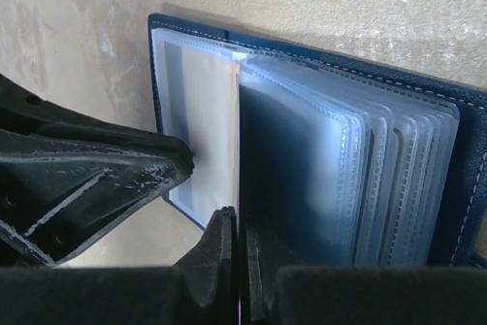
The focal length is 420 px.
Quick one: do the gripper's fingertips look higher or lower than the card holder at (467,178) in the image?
In the image, the gripper's fingertips appear lower than the card holder at (467,178).
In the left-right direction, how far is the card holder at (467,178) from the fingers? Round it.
About 0.06 m right.
